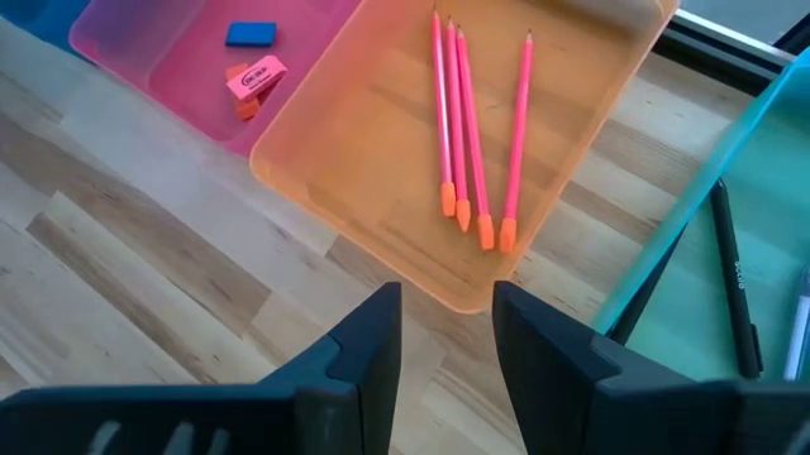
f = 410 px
gripper line to the blue eraser at x=248, y=33, vertical (wrist cam) - up 9.3 cm
sideways move to the red-orange eraser at x=485, y=220 - right 4.2 cm
sideways alignment to the orange bin at x=344, y=153 - left 6.7 cm
the red-orange eraser at x=485, y=220 approach-axis distance ahead of gripper - 18.8 cm
depth of the orange bin at x=344, y=153 - 33.9 cm
